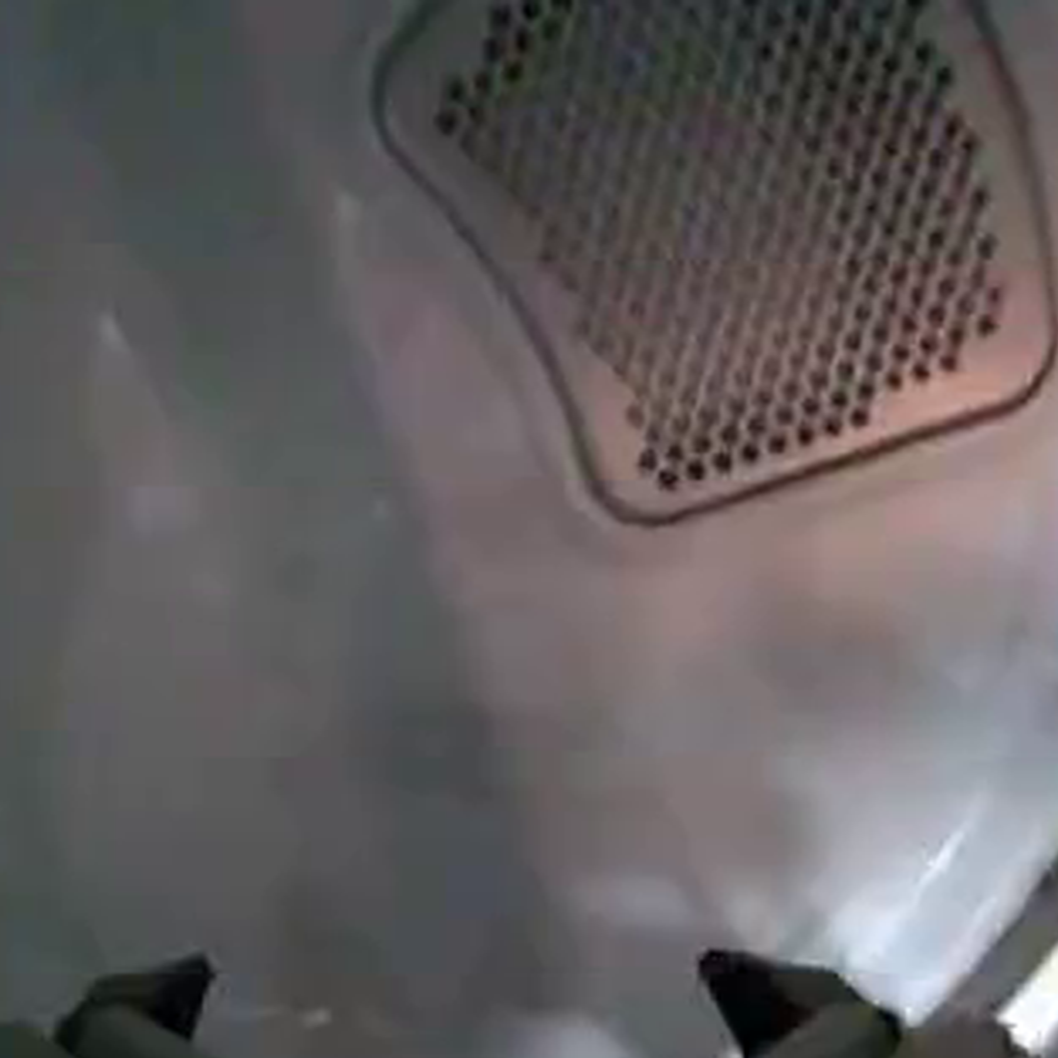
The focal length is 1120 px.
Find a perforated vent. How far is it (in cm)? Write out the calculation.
Location: (731, 234)
Opposite edges: (499, 280), (1019, 109)
Size in the image = √((1019 - 499)² + (280 - 109)²) = 547 px
True size ≈ 16.6 cm
Depth = focal length · true size / size in the image = 1120 · 16.6 / 547 = 34.0 cm
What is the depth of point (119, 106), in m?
0.33
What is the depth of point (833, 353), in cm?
35.4
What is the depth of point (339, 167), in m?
0.34
